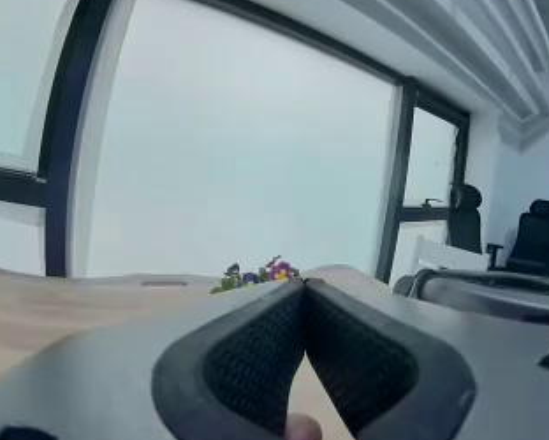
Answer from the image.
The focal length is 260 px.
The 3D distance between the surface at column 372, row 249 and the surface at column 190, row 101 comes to 133.9 centimeters.
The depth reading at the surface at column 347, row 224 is 149.5 centimeters.
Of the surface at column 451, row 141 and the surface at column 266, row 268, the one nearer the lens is the surface at column 266, row 268.
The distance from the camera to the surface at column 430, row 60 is 107.7 centimeters.
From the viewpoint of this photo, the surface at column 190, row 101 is 96.4 centimeters away.
